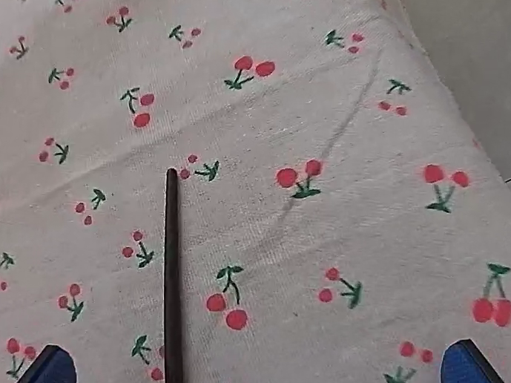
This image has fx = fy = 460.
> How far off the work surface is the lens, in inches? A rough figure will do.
5 inches
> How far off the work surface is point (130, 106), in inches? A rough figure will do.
0 inches
